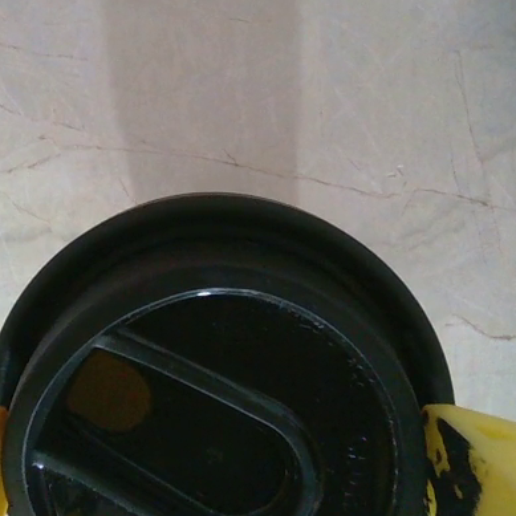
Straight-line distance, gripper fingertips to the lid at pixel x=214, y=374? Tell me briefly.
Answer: The lid at pixel x=214, y=374 lies roughly 15 mm from the fingertips.
